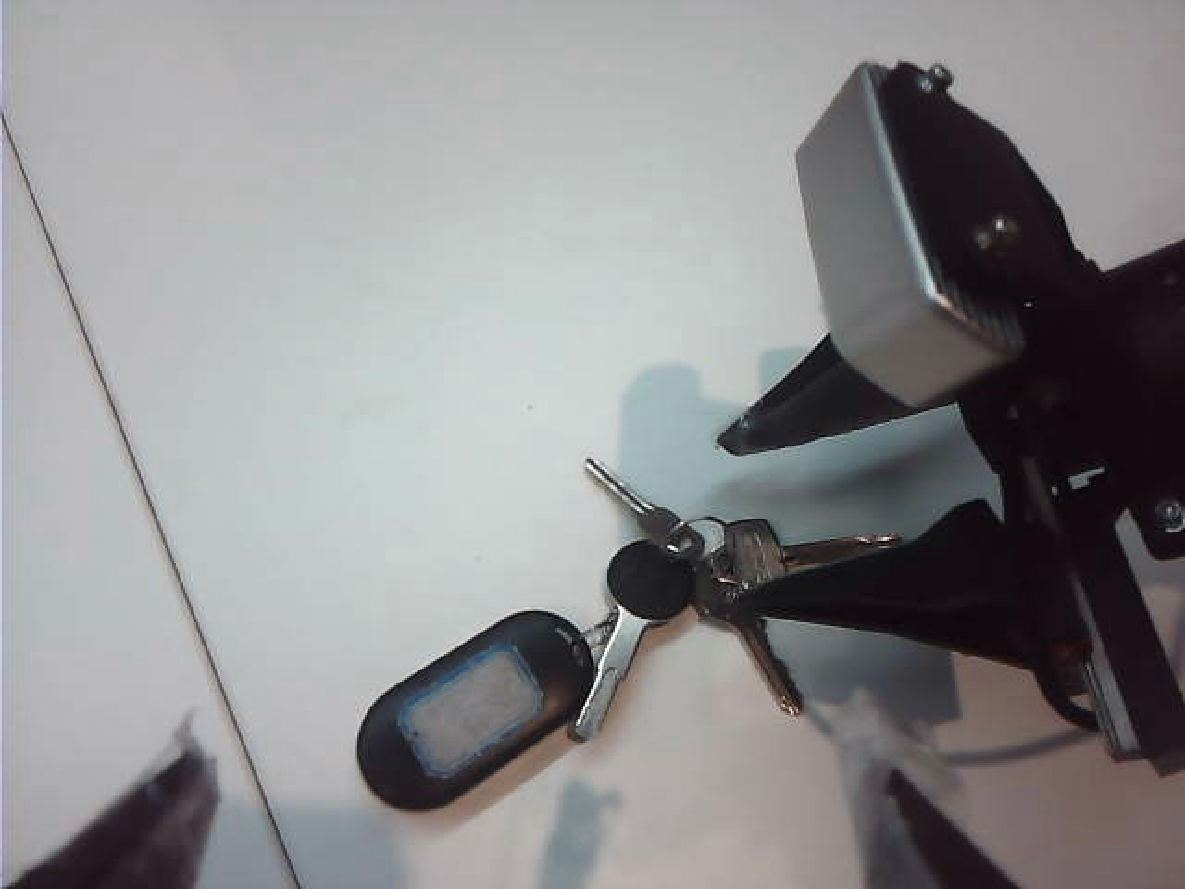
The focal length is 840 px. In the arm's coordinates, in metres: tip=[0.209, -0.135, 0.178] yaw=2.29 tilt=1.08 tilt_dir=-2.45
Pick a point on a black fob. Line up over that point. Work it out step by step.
Black fob: pixel (474, 710)
Spot straight below the gripper: below the image
Gap right in the image ≈ -0.019 m
Gap up in the image ≈ 0.045 m
Image right, in the arm's axes = (cos(yaw), sin(yaw)) = (cos(2.29), sin(2.29)) = (-0.659, 0.752)
Image up, in the arm's axes = (-sin(yaw), cos(yaw)) = (-0.752, -0.659)
Move = gap right · image right + gap up · image up = -0.019 · (-0.659, 0.752) + 0.045 · (-0.752, -0.659) = (-0.021, -0.044) m
Goal = tip + move = (0.209, -0.135) + (-0.021, -0.044) = (0.188, -0.179) m
Length of the move = √((-0.021)² + (-0.044)²) = 0.049 m
Lined up to begin with (within 0.02 m)? 0.049 ≥ 0.02, so no
